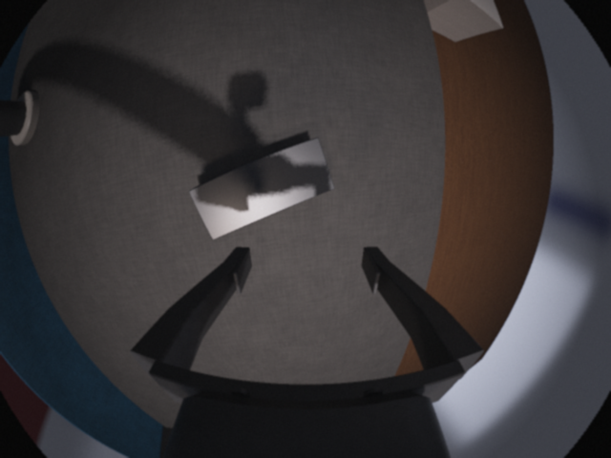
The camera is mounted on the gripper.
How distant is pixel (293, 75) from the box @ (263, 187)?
From the box @ (263, 187) to pixel (293, 75) it is 5.5 in.
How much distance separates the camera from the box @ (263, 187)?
Relative to the camera, the box @ (263, 187) sits at a depth of 7.8 in.
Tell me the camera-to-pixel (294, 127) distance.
The depth of pixel (294, 127) is 8.9 in.
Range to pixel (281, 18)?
The camera sees pixel (281, 18) at a depth of 6.7 in.
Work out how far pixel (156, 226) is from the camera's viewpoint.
The z-distance from the camera to pixel (156, 226) is 8.8 in.
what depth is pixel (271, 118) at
The estimated depth of pixel (271, 118) from the camera is 8.5 in.
